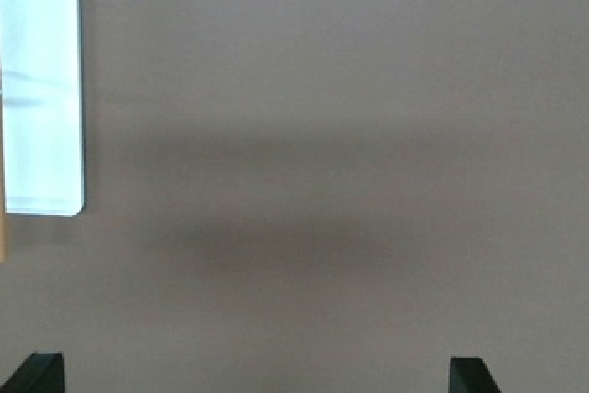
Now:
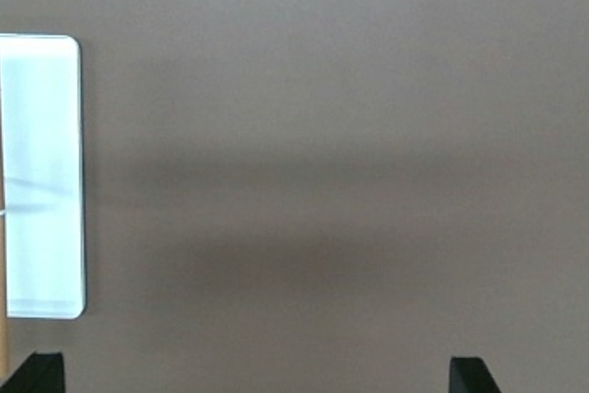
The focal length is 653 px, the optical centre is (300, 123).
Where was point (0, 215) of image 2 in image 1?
out of view
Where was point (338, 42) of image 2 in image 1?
out of view
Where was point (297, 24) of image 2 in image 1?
out of view
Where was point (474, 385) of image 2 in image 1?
on the gripper
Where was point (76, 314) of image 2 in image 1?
[74, 212]
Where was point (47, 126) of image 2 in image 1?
[44, 16]
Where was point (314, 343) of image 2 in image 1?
[315, 244]
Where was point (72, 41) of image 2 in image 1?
out of view
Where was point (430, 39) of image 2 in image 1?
out of view
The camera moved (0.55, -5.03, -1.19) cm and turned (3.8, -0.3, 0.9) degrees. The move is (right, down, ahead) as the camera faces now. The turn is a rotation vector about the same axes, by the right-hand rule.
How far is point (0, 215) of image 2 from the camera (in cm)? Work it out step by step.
Match in image 1: out of view, so can't triangulate
Estimated depth ≈ 44.0 cm
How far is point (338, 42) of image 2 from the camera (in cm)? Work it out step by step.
Match in image 1: out of view, so can't triangulate
Estimated depth ≈ 52.6 cm
